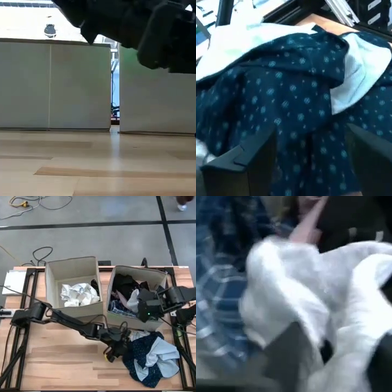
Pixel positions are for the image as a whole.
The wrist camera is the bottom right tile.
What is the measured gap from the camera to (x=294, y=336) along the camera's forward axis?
0.09 m

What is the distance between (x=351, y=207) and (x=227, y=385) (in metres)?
0.19

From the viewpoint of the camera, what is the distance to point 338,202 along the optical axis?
7.68 inches

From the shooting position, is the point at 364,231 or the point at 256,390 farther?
the point at 364,231

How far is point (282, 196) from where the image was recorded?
0.29 meters

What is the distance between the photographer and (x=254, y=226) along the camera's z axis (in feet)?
0.73

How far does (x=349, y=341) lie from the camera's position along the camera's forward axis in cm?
8.4

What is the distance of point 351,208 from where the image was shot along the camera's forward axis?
0.19 m

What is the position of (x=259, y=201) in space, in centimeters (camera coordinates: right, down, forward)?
(-3.1, -8.3, 20.7)

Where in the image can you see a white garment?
(318,285)

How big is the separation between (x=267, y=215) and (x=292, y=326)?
154 millimetres

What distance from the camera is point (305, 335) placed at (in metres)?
0.10

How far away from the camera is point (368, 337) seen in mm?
85

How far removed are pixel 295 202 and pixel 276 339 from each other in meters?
0.27

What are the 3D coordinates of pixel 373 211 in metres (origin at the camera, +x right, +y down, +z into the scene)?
(0.066, -0.069, 0.187)

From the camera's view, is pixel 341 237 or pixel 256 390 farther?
pixel 341 237

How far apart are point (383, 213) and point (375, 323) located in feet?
0.45
